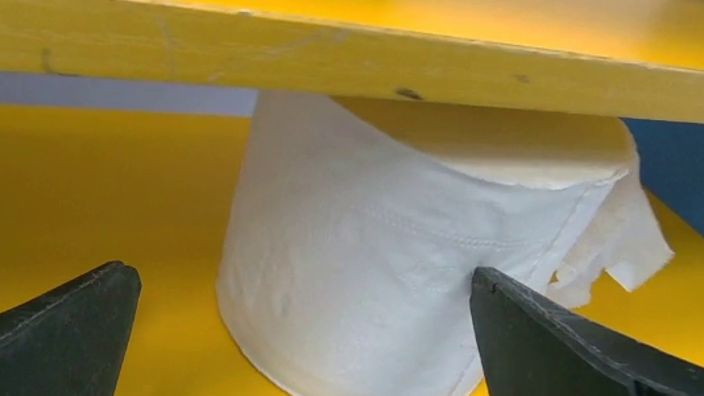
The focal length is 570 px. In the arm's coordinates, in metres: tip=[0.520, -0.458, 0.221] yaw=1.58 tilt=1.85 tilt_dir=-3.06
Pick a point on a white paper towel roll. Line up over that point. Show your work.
White paper towel roll: pixel (398, 192)
Where the gripper would land: (300, 276)
Error right in the picture ≈ 0.015 m
Error up in the picture ≈ -0.003 m
Picture right, in the arm's axes = (cos(yaw), sin(yaw)) = (cos(1.58), sin(1.58)) = (-0.009, 1.000)
Picture up, in the arm's axes = (-sin(yaw), cos(yaw)) = (-1.000, -0.009)
Move = error right × picture right + error up × picture up = 0.015 × (-0.009, 1.000) + (-0.003) × (-1.000, -0.009) = (0.003, 0.015) m
Target = tip + move = (0.520, -0.458) + (0.003, 0.015) = (0.523, -0.443) m
Distance to move = √(0.003² + 0.015²) = 0.015 m
Lined up before the move (within 0.02 m)? 0.015 < 0.02, so yes
